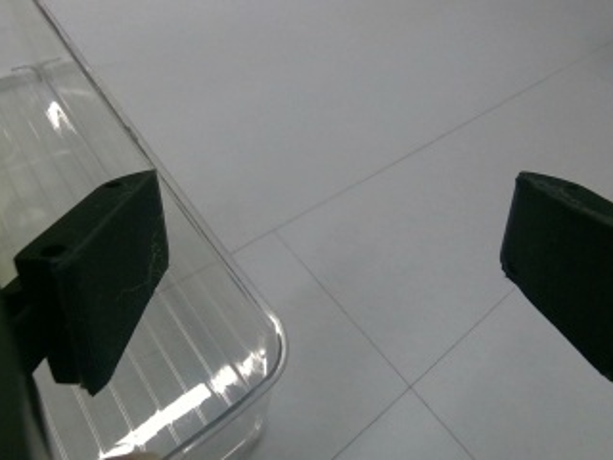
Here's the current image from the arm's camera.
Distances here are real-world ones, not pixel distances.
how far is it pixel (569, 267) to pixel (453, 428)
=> 0.101 m
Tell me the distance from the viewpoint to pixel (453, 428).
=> 0.155 m
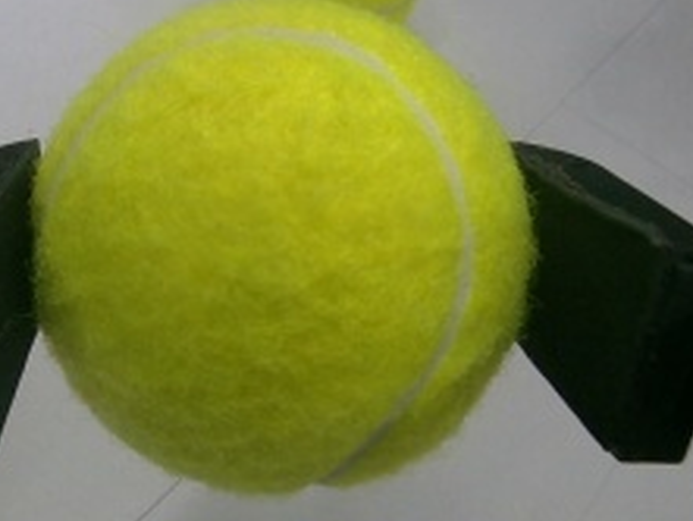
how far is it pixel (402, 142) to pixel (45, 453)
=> 0.156 m
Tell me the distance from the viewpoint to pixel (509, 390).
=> 0.235 m
